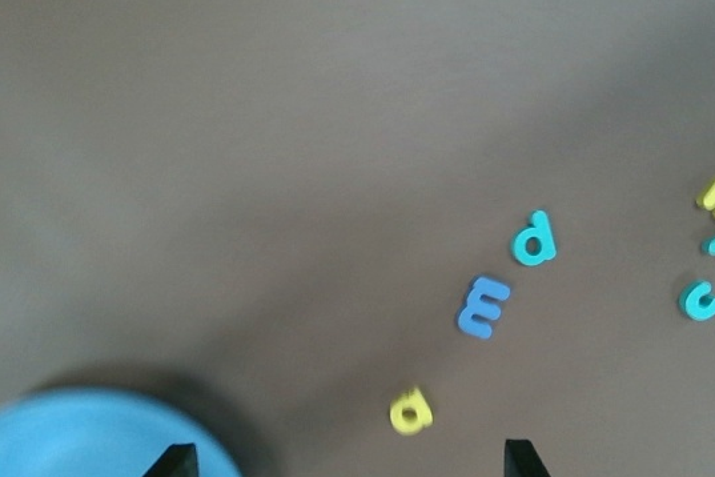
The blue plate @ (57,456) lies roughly 10.3 inches from the fingertips.
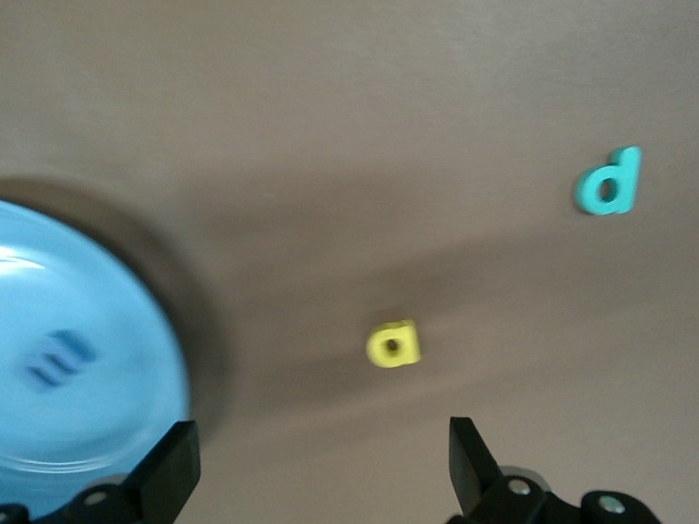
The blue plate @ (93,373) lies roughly 6.2 inches from the fingertips.
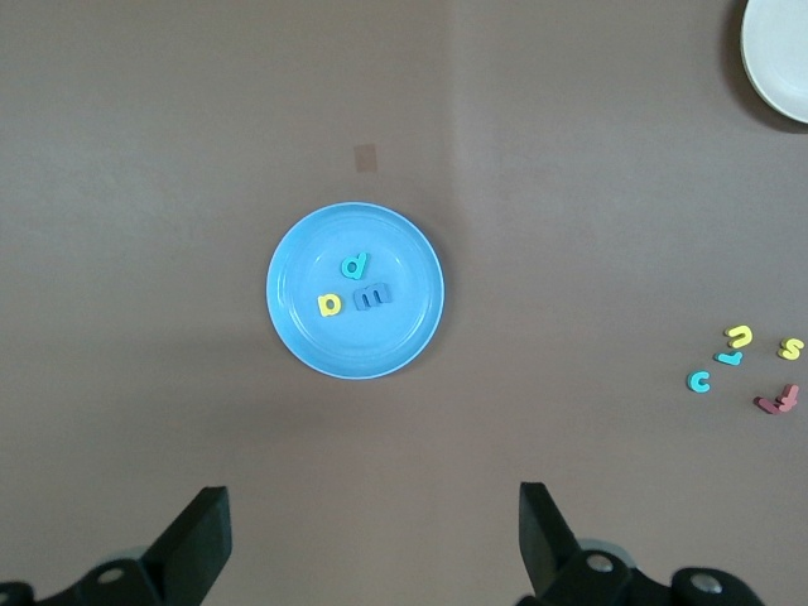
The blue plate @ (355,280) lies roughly 16.2 inches from the fingertips.
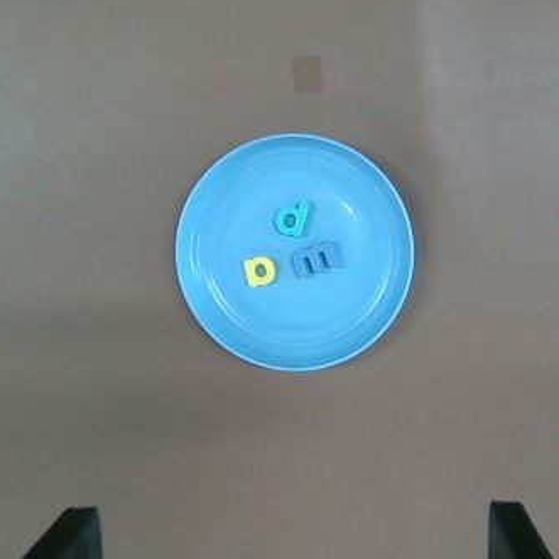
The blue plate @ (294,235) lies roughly 15.9 inches from the fingertips.
